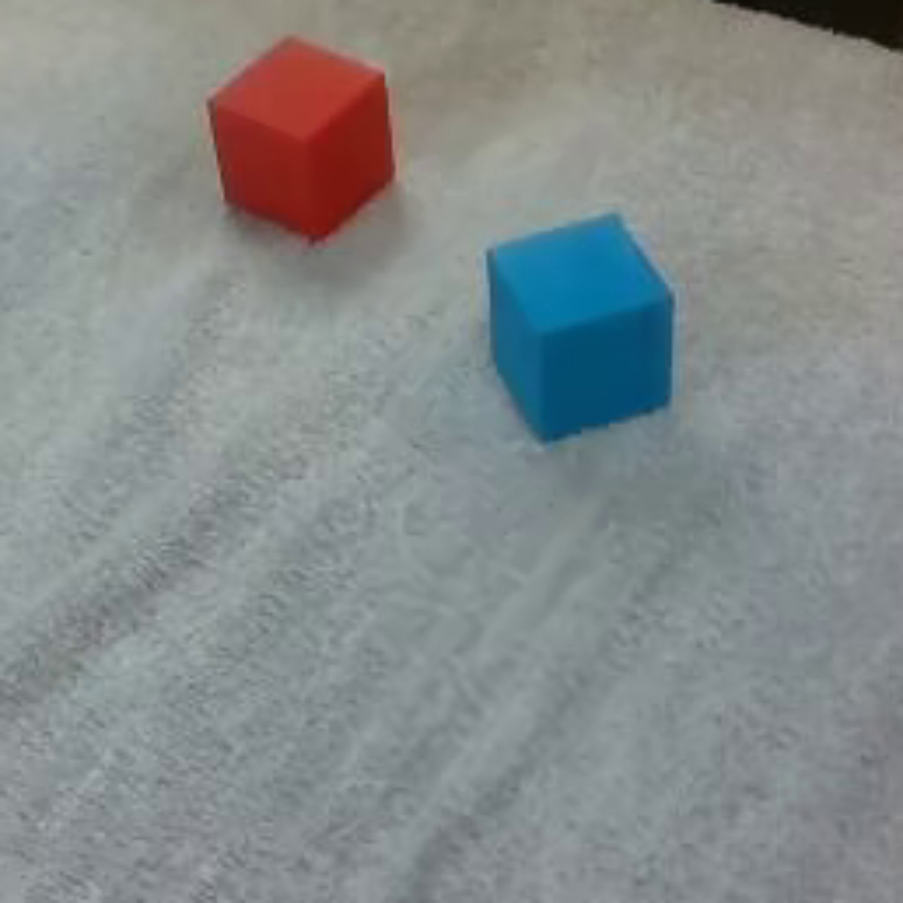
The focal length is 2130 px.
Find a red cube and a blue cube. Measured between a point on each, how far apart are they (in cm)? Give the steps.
Red cube: pixel (302, 127), depth ≈ 63.3 cm
Blue cube: pixel (582, 306), depth ≈ 56.9 cm
Difference across the image ≈ 9.8 cm
Depth difference = 63.3 - 56.9 = 6.4 cm
Distance = √(difference across the image² + depth difference²) = √(9.8² + 6.4²) = 11.7 cm
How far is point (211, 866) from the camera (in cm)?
49.9
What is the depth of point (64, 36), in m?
0.742
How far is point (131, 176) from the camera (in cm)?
68.4
